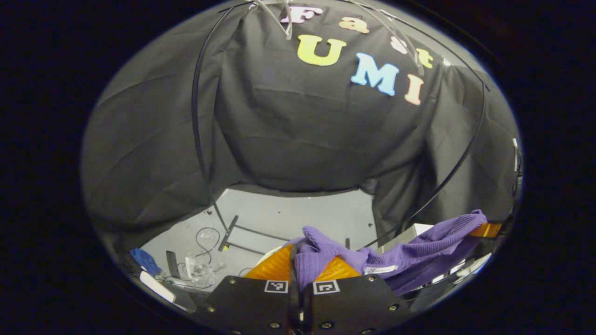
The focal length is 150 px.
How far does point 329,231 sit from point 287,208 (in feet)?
1.262

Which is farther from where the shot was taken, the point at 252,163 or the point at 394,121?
the point at 252,163

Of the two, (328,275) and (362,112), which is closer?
(328,275)

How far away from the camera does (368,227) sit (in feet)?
3.358

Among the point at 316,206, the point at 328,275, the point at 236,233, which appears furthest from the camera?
the point at 316,206

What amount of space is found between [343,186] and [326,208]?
25.8 centimetres

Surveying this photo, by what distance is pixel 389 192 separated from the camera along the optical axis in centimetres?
113.2

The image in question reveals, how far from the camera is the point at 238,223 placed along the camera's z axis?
3.157 ft

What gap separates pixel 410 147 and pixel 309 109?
31.20 inches

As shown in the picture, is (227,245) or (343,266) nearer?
(343,266)

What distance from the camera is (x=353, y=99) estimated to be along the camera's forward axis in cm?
72.7

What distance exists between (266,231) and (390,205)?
107.6 cm

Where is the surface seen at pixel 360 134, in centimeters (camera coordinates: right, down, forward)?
(41.1, -25.7, 88.0)

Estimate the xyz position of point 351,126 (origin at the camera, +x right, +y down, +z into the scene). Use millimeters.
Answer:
(338, -304, 853)

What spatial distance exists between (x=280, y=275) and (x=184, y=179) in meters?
1.071

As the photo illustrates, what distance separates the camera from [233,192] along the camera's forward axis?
1.210m

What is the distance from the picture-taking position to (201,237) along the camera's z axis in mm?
786

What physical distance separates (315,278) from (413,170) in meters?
1.350

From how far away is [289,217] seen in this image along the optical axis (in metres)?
1.063

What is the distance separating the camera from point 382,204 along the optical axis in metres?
1.156

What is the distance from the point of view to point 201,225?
86.4 cm

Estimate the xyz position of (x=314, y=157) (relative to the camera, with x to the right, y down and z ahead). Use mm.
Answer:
(115, -90, 1014)

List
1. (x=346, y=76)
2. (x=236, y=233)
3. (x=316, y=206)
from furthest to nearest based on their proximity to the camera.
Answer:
(x=316, y=206)
(x=236, y=233)
(x=346, y=76)
